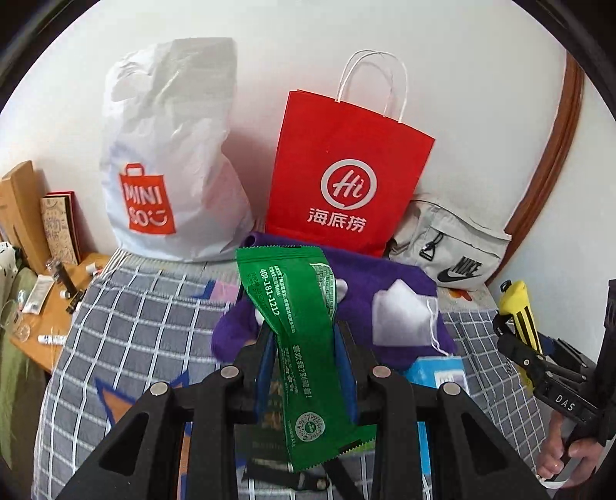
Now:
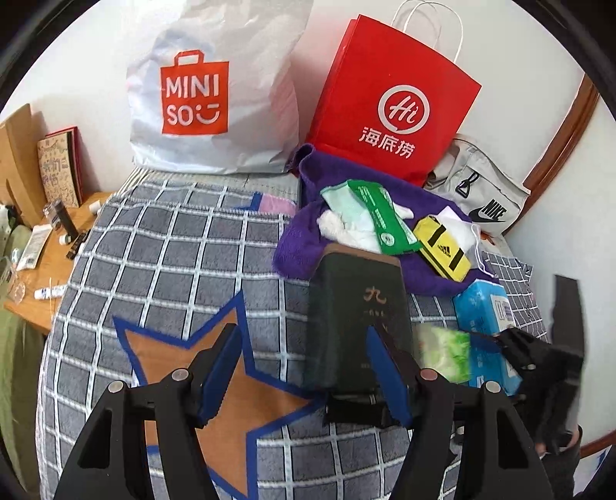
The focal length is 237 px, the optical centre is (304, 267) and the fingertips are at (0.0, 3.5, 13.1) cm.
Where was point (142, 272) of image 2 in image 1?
[117, 346]
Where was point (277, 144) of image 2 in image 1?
[225, 236]
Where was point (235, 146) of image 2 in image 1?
[186, 243]
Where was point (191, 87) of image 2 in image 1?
[141, 196]
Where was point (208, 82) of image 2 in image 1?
[152, 192]
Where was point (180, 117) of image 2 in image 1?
[139, 219]
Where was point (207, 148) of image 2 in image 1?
[164, 244]
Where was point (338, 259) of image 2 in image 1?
[252, 354]
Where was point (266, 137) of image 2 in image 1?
[211, 232]
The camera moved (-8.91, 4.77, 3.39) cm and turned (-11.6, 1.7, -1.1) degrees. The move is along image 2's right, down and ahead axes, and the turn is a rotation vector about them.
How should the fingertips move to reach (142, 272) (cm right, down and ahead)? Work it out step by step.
Same point in image 1: (117, 346)
Lens distortion: too large to triangulate
Depth by eye ~ 19.6 cm
Right of the camera ~ -16.1 cm
Down from the camera ~ 0.5 cm
From the fingertips = (right, down, depth) - fingertips = (-16.1, 0.5, 19.6) - (0.0, 3.5, 13.1) = (-16.1, -3.0, 6.5) cm
Between the fingers? no
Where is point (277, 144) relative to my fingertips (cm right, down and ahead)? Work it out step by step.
Same point in image 1: (225, 236)
Lens distortion: large, but it has little effect on this depth
Without the rotation = (225, 236) rotated by (11.6, -1.7, 1.1) degrees = (214, 183)
Shift in x = 214 - 277 = -63 px
Pixels from centre = 214 - 304 = -90 px
Depth = (focal length * move right - pixels from centre * move ahead) / shift = (237 * (-8.91) - (-90) * 3.39) / (-63) = (-2111.67 - (-305.1)) / (-63) = -1806.57 / (-63) = 28.7 cm
Right of the camera ~ -3.6 cm
Down from the camera ~ -16.6 cm
From the fingertips = (right, down, depth) - fingertips = (-3.6, -16.6, 28.7) - (0.0, 3.5, 13.1) = (-3.6, -20.1, 15.6) cm
Between the fingers? no
